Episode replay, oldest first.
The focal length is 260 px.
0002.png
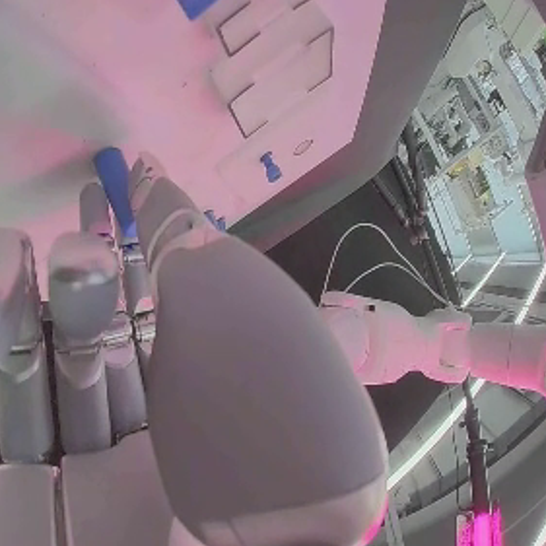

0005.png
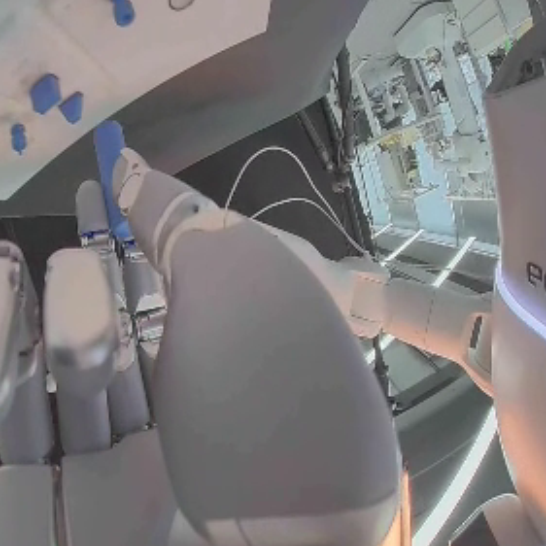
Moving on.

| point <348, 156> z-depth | 0.699 metres |
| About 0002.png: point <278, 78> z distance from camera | 0.134 metres |
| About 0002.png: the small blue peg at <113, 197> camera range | 0.107 metres |
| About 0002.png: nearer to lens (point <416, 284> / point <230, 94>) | point <230, 94> |
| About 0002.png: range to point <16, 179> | 0.087 metres |
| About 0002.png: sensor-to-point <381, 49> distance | 0.198 metres |
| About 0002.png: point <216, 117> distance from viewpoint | 0.159 metres |
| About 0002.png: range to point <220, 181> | 0.233 metres |
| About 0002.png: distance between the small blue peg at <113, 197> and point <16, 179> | 0.059 metres |
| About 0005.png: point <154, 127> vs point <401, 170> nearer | point <154, 127> |
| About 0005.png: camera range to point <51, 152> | 0.224 metres |
